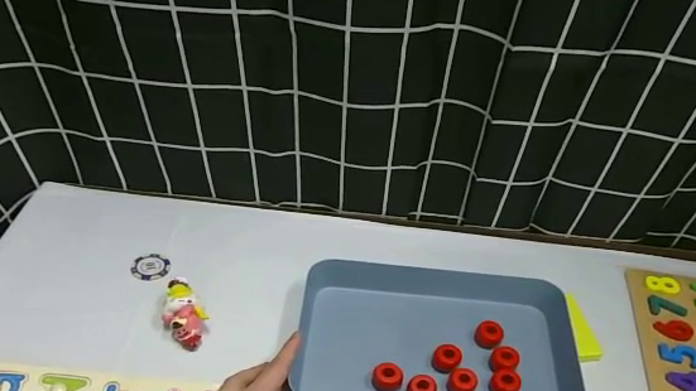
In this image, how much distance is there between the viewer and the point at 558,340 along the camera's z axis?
594mm

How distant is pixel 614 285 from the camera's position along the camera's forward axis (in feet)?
2.168

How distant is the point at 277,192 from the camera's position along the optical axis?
73.8cm

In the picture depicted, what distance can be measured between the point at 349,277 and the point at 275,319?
0.093 m

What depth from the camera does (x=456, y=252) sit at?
69.2cm

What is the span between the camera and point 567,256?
70.8cm

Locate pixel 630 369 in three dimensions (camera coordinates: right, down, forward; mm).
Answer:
(287, 193, 569)

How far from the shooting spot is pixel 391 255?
2.238ft

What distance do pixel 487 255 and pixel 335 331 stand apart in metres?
0.219

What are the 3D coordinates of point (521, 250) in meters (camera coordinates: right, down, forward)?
(0.209, 0.072, 0.711)

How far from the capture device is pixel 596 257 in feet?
2.326

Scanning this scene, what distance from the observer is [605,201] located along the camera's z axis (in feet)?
2.231

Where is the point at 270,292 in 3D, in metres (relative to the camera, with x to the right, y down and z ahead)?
(-0.083, 0.114, 0.636)

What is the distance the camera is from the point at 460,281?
64.6 cm
